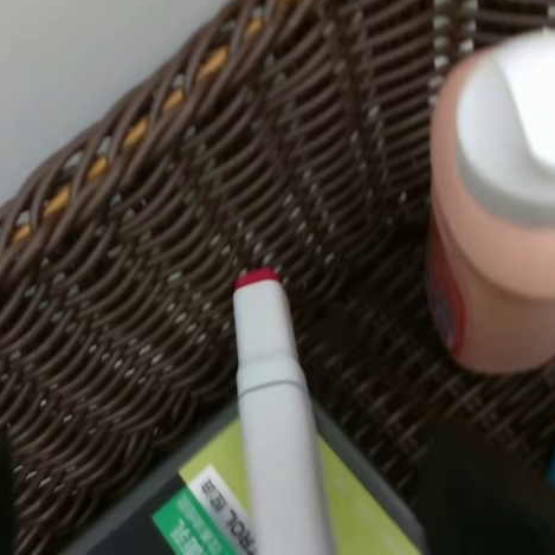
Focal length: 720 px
(1) From the tips of the fingers, how far forward along the approach axis is the pink white-capped bottle at (498, 201)? Answer in mm. Answer in JSON.
Solution: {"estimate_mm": 6}
(2) Work out where to send the fingers, relative to themselves, to reach the dark-green box at (220, 508). Answer in mm. Answer in JSON. Positive means left and up and forward.
Solution: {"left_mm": -3, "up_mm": -46, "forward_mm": 38}
(3) Which way is the pink white-capped bottle at (498, 201), left or right of the gripper jaws? Answer in JSON.
Solution: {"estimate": "right"}
